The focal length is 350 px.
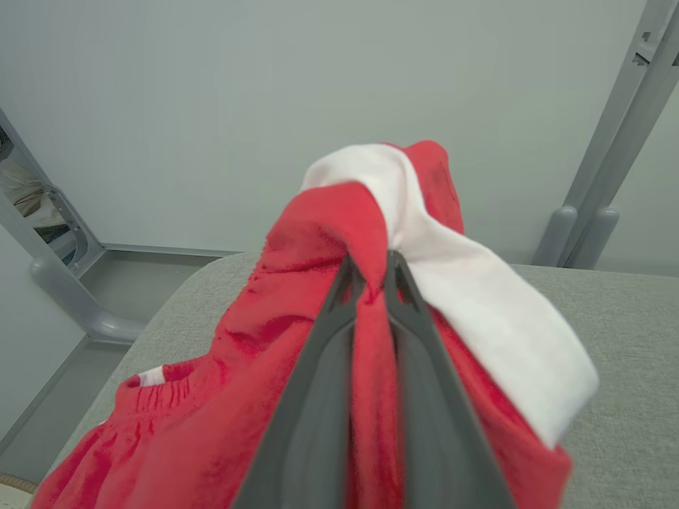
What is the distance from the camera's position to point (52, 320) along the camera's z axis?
1.926 feet

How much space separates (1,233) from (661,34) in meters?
0.899

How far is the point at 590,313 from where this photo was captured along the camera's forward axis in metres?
0.267

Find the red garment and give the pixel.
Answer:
[264,363]

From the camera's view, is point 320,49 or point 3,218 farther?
point 3,218

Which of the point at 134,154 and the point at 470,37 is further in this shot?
the point at 134,154

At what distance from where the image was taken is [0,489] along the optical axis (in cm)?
42.6

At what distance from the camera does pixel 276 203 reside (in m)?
0.648

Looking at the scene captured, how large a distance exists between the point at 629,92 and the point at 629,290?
30.1 centimetres

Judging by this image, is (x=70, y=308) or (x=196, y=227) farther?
(x=196, y=227)

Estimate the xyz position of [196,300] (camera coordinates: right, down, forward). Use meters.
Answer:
(-0.134, 0.043, 0.335)

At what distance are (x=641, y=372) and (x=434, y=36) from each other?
16.36 inches

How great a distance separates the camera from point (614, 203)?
1.709ft

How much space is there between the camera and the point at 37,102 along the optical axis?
59.1cm

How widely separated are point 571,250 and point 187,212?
0.744 meters

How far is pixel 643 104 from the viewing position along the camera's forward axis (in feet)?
1.362

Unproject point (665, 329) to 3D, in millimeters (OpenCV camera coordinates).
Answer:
(258, 60, 250)

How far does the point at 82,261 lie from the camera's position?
0.818 meters
